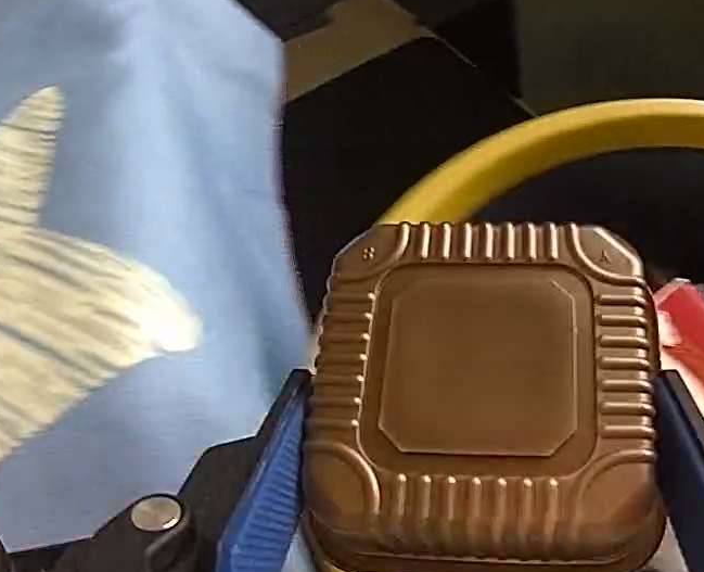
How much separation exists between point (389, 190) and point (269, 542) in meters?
1.02

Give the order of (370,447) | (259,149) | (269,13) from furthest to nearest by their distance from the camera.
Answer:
1. (269,13)
2. (259,149)
3. (370,447)

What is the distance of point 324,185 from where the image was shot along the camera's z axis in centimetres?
113.9

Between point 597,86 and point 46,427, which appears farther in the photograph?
point 597,86

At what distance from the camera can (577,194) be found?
0.24 meters

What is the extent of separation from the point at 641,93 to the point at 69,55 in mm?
680

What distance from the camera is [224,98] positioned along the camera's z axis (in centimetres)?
33.6

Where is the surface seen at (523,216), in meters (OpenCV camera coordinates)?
(0.065, -0.026, 0.246)

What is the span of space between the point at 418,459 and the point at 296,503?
0.02 m

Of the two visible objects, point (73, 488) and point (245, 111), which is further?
point (245, 111)

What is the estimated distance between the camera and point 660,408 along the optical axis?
9.9cm

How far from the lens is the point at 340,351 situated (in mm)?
116

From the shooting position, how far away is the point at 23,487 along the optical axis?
154mm

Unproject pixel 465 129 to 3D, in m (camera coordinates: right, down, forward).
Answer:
(0.194, -0.269, 1.117)

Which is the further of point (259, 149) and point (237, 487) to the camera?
point (259, 149)

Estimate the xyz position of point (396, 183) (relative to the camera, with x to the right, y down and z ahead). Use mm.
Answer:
(72, -168, 1092)

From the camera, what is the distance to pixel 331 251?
1.05 meters

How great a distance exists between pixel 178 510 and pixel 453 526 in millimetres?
41

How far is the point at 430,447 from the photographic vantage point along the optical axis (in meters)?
0.10

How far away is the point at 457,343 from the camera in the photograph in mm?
111

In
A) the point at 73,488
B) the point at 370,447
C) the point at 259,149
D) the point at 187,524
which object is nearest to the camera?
the point at 187,524

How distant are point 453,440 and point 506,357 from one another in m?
0.02
